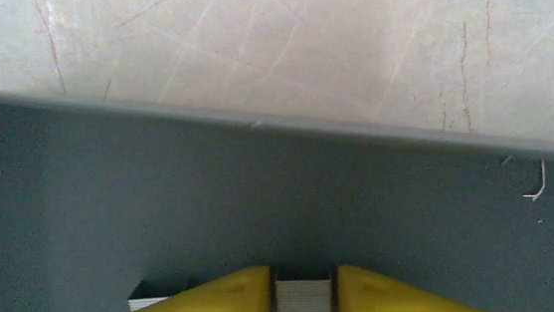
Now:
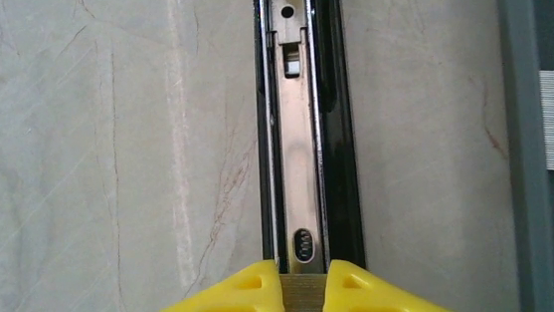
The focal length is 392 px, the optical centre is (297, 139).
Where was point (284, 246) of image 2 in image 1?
moved
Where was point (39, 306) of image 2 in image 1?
out of view
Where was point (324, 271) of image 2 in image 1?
on the gripper
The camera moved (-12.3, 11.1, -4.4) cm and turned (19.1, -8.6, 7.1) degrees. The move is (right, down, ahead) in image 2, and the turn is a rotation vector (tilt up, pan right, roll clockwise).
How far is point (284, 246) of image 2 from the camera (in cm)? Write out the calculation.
Same point in image 1: it moved, so can't triangulate
Depth ≈ 11.2 cm
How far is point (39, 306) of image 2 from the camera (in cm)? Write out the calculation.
Same point in image 1: out of view, so can't triangulate
Depth ≈ 15.7 cm
